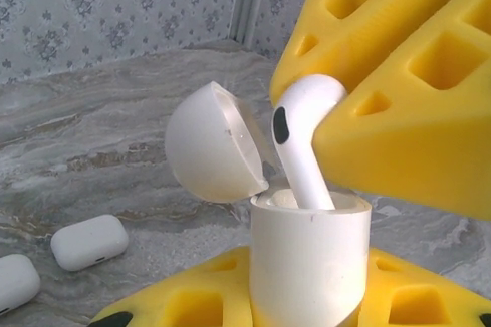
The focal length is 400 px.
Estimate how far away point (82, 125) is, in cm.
50.1
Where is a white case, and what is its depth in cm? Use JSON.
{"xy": [84, 244], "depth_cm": 34.2}
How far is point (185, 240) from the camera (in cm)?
39.9
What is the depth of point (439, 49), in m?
0.066
